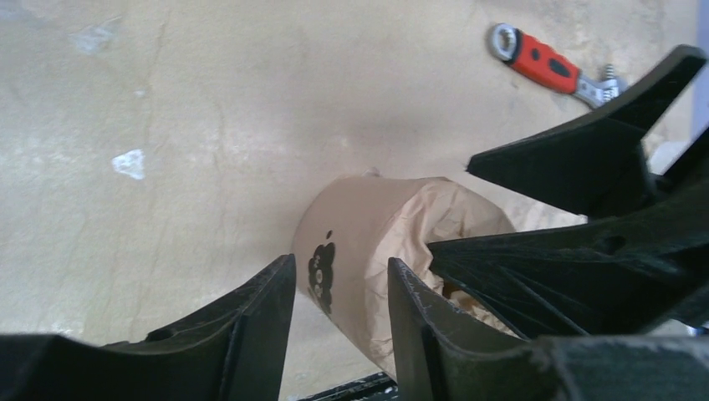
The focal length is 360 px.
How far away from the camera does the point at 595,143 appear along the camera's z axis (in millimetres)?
197

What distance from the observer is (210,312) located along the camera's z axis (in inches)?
3.41

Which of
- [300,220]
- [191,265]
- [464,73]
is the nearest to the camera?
[191,265]

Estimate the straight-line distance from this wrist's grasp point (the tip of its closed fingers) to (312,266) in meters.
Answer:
0.07

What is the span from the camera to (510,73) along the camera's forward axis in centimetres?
36.0

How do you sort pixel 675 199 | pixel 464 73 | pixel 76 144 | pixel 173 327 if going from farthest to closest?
pixel 464 73, pixel 76 144, pixel 675 199, pixel 173 327

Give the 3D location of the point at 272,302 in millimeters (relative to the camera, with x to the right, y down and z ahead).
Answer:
(-26, 29, 106)

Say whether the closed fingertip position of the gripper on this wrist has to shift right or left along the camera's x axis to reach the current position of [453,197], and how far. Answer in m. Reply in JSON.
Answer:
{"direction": "right", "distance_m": 0.054}

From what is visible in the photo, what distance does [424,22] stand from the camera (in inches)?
11.99

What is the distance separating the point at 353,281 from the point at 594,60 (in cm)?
43.8

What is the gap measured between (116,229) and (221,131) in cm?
8.4

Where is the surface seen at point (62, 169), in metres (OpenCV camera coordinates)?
(-0.161, -0.018, 0.194)

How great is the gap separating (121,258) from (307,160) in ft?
0.43

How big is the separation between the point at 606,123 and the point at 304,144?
0.605 ft

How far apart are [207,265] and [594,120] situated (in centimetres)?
24.4

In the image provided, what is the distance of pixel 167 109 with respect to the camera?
0.710 feet

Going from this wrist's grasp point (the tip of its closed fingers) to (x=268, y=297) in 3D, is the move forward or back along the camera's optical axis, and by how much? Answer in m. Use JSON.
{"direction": "back", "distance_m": 0.045}

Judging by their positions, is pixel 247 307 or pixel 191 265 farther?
pixel 191 265

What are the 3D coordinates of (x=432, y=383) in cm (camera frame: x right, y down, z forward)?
(1.3, 3.3, 6.5)

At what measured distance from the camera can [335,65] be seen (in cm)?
26.8

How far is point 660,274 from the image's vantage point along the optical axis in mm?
114

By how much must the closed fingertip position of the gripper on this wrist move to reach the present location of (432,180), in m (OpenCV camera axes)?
(0.045, -0.036, 0.036)

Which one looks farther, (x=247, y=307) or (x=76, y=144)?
(x=76, y=144)

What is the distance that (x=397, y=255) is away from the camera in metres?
0.17

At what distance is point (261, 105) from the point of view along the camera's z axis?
0.24 meters

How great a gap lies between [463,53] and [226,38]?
0.21m

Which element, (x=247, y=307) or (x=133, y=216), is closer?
(x=247, y=307)
